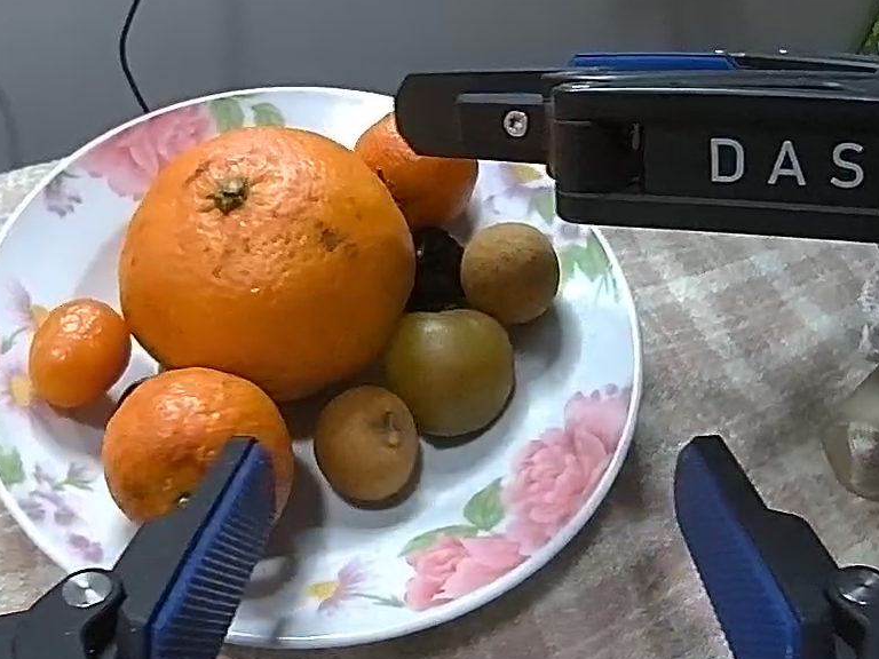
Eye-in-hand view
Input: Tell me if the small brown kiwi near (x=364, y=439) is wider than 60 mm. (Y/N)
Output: N
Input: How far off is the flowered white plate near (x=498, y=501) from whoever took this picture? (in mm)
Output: 153 mm
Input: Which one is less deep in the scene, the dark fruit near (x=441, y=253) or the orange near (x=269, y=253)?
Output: the orange
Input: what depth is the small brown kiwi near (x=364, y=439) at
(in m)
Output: 0.152 m
